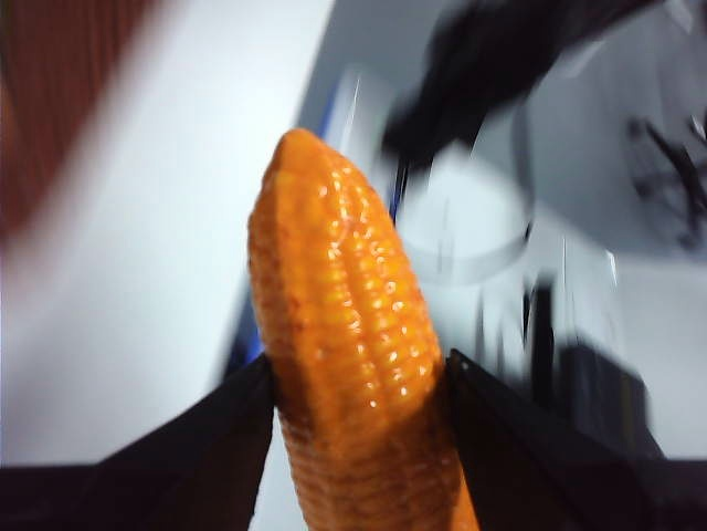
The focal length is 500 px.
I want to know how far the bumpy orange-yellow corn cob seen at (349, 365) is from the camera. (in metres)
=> It's about 0.107 metres away.
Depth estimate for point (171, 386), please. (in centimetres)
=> Estimated at 31.6 centimetres.
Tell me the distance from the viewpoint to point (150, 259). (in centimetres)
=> It's about 32.1 centimetres away.
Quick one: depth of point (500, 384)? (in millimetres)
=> I'd estimate 109 millimetres.
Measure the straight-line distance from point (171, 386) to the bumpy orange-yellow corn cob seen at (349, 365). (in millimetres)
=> roughly 245 millimetres
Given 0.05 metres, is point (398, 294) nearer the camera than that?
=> Nope.
